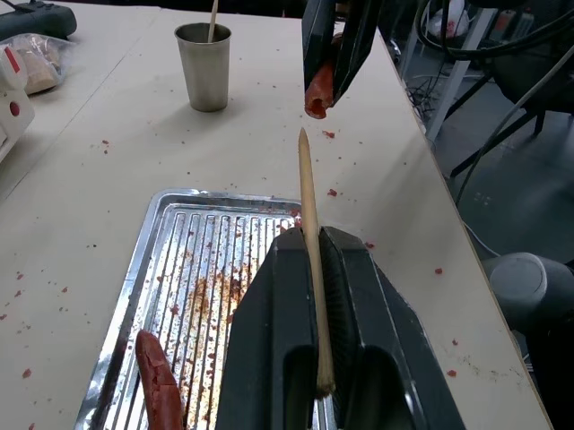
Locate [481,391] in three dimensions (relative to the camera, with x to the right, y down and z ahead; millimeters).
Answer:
(115, 101, 201)

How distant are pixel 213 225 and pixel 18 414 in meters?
0.161

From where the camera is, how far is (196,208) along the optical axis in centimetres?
29.6

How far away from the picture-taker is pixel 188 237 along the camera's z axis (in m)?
0.273

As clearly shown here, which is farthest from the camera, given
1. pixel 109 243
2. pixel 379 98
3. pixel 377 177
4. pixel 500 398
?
pixel 379 98

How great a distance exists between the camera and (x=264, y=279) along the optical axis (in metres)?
0.074

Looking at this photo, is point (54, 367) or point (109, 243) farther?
point (109, 243)

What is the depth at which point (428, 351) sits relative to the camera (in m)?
0.060

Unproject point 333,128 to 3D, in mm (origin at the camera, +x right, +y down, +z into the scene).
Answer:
(57, -99, 399)

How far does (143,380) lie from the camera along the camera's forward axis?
0.197 metres

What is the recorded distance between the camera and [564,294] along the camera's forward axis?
1.281ft

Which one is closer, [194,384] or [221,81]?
[194,384]

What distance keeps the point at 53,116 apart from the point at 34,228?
184mm

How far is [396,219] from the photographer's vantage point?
0.988 feet

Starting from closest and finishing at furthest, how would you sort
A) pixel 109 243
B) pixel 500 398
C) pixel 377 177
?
pixel 500 398, pixel 109 243, pixel 377 177

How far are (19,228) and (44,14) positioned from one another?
1.302 feet

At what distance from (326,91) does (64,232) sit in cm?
24.0

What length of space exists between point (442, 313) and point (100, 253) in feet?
0.816

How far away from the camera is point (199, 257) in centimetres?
26.1

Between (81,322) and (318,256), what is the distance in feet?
0.671

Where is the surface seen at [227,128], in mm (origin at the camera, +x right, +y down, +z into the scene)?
(-61, -97, 393)

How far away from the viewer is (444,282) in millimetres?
255

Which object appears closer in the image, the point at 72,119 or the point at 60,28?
the point at 72,119
